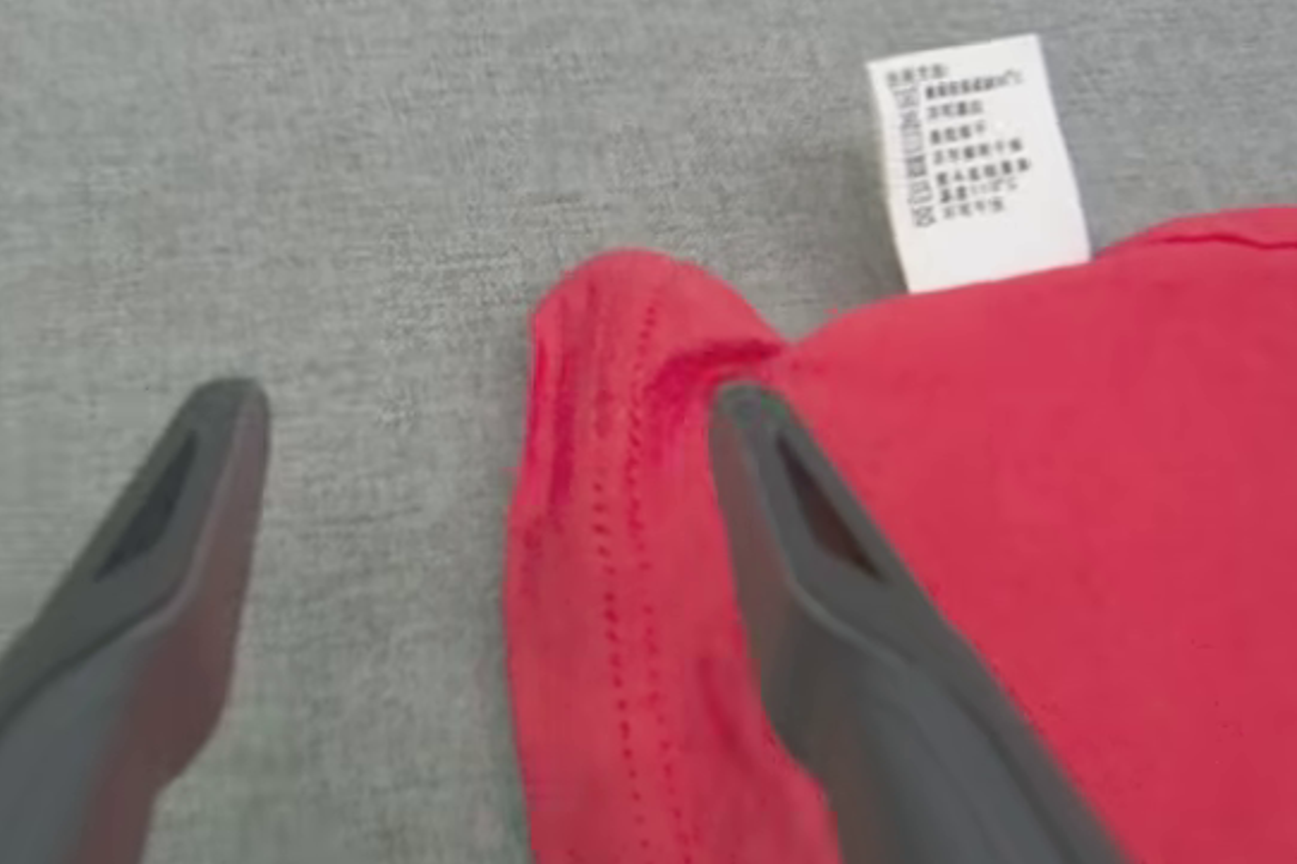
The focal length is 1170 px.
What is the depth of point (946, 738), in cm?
7.0
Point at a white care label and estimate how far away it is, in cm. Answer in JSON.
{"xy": [982, 195], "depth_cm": 15.7}
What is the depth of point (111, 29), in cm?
18.5
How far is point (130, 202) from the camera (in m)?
0.167
